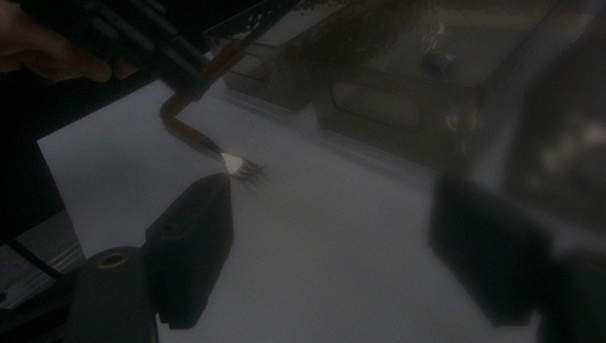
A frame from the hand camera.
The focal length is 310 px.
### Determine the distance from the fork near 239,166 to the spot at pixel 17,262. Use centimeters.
Approximately 147.2cm.

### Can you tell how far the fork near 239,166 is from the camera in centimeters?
Maybe 30.1cm.

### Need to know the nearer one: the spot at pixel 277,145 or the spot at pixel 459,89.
Closer: the spot at pixel 459,89

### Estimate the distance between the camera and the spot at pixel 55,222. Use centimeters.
I'd estimate 125.6cm.

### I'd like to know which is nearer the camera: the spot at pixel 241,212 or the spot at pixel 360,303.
The spot at pixel 360,303 is nearer.

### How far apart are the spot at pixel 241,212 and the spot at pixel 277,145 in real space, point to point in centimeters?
Around 8.6cm.

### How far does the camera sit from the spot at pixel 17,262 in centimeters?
It's 123.5cm away.

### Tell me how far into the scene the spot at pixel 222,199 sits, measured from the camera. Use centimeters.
Its depth is about 8.8cm.

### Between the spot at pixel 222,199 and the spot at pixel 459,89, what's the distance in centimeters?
roughly 16.1cm

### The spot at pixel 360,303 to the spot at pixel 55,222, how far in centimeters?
About 150.2cm, straight-line.

